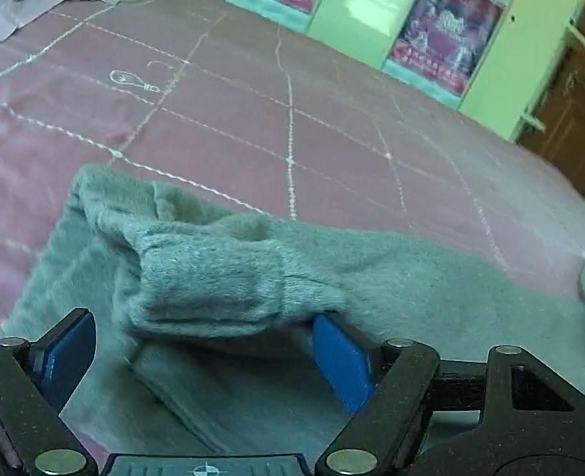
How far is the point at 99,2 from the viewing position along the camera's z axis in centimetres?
66.4

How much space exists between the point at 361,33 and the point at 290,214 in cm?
170.6

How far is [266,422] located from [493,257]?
465mm

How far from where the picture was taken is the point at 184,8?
97.8 centimetres

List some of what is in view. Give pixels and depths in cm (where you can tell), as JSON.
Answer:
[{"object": "bunched waistband", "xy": [207, 279]}, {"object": "pink checked bedspread", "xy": [241, 113], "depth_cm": 55.7}]

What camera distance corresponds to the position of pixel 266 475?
64 millimetres

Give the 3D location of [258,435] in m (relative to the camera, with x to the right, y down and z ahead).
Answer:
(-0.011, 0.077, 0.185)

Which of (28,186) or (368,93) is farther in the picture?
(368,93)

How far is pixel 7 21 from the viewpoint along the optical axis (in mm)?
475

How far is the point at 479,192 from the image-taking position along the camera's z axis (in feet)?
2.492

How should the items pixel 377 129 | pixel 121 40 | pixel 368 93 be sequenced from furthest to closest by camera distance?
pixel 368 93
pixel 377 129
pixel 121 40

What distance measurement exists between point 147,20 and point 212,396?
0.671 meters

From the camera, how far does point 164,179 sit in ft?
1.195

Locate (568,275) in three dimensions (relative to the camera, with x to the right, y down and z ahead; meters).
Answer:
(0.422, 0.062, 0.675)

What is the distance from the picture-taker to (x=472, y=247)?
1.868 ft

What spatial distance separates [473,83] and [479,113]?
0.143 meters

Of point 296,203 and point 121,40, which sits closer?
point 296,203

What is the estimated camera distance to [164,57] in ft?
1.957
